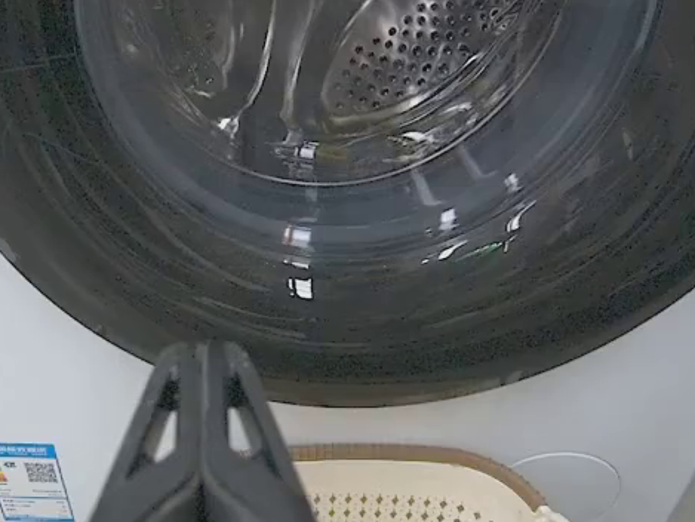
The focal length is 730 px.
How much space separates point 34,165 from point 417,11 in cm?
23.8

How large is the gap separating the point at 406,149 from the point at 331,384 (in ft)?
0.526

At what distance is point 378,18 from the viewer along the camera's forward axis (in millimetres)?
440

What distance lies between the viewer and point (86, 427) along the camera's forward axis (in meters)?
0.556

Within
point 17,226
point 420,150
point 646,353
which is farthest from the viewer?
point 646,353

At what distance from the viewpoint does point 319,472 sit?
57.0 cm

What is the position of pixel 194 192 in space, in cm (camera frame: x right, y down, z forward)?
(-10.1, -4.5, 47.5)

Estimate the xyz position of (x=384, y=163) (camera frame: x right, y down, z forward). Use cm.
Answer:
(2.2, -6.2, 48.8)

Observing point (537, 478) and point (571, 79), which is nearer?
point (571, 79)

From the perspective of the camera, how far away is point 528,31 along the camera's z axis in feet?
1.470

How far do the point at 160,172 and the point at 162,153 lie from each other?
0.012 meters

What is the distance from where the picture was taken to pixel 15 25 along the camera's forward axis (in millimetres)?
375

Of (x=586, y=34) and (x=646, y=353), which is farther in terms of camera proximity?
(x=646, y=353)

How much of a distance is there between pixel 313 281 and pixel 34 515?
1.209ft

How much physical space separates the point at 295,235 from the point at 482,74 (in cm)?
15.1

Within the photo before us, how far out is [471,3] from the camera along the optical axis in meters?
0.439

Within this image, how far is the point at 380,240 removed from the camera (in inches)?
19.25

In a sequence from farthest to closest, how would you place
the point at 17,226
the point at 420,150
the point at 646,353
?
the point at 646,353 > the point at 420,150 > the point at 17,226

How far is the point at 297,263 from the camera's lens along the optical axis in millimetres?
480

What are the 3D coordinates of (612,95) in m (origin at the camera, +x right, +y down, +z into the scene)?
(0.143, -0.090, 0.436)

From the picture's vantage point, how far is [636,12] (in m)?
0.419

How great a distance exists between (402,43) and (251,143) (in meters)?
0.110

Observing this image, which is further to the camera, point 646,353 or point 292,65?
point 646,353
